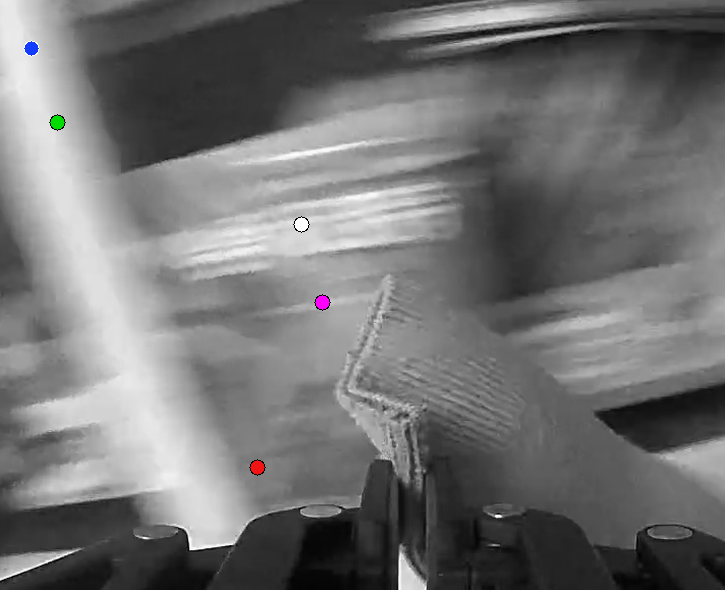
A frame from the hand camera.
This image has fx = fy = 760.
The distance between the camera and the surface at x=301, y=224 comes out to 37.2 cm.
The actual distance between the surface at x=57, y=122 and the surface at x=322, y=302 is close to 16.9 cm.
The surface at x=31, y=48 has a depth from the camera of 35.5 cm.
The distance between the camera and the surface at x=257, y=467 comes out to 41.1 cm.
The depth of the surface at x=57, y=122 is 37.0 cm.
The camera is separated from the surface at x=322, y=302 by 37.8 cm.
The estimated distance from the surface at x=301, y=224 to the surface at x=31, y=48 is 17.2 cm.
